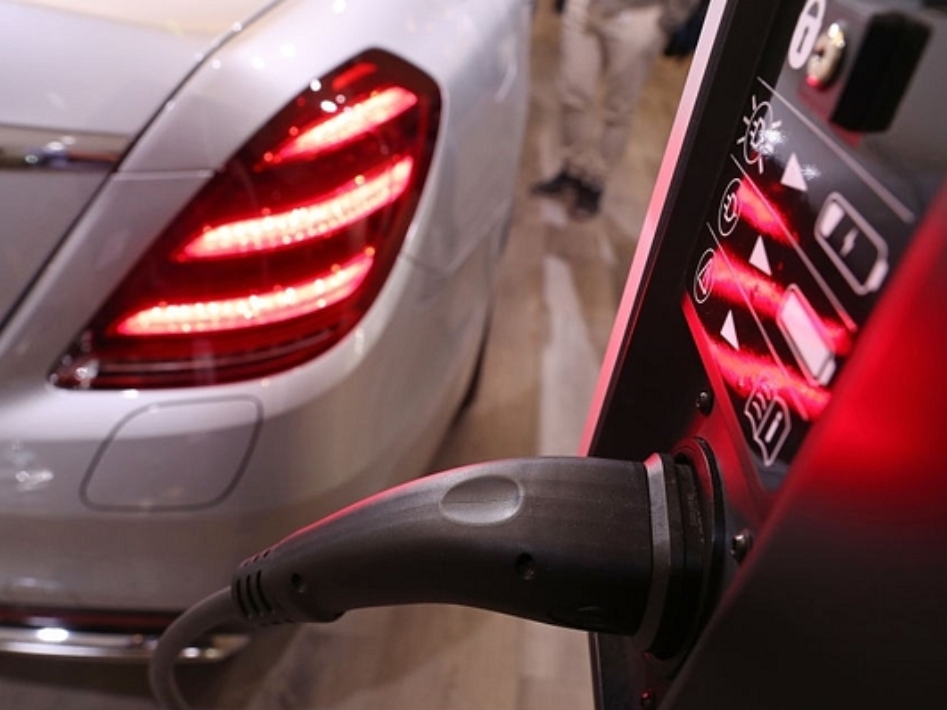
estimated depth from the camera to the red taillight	0.954 m.
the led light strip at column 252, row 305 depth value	0.972 m.
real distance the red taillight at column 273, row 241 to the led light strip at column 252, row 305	0.057 m.
